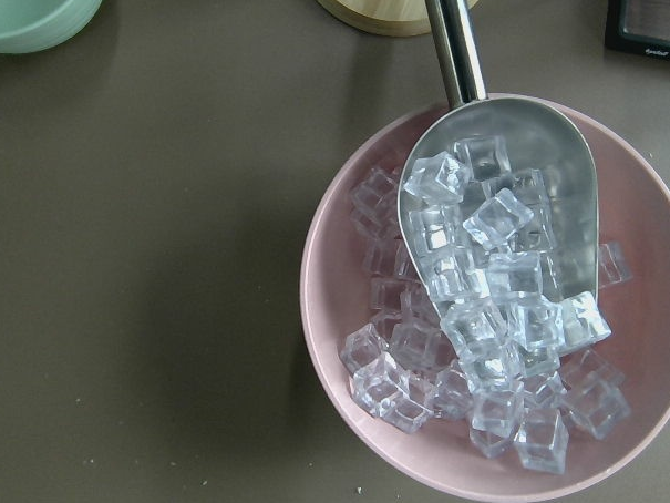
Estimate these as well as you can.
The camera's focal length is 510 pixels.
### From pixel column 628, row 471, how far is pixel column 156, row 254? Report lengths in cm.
34.3 cm.

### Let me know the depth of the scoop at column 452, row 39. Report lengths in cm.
23.5 cm.

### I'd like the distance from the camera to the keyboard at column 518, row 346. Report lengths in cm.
Not in view.

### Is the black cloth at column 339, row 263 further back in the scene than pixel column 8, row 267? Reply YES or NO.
Not found.

